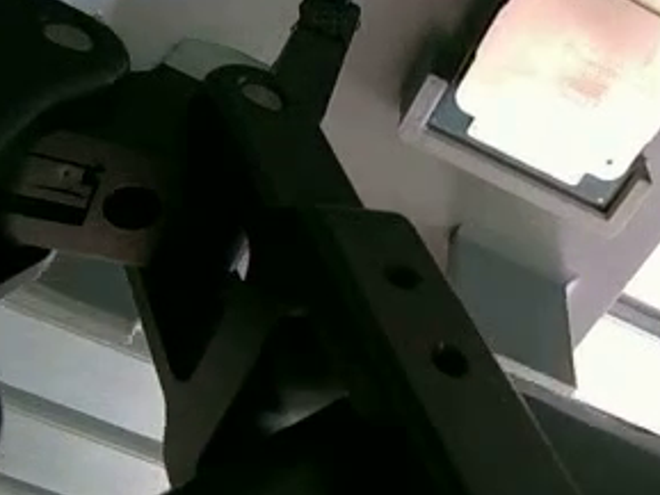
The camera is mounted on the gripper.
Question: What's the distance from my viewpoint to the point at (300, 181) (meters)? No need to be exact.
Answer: 0.10 m

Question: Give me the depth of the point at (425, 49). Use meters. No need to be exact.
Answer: 0.20 m

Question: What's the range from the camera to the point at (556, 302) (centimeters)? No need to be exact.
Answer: 22 cm

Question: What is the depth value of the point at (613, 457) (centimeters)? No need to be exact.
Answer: 8 cm

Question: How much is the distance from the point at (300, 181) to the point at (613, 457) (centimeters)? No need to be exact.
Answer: 4 cm

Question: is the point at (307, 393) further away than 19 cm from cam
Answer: no

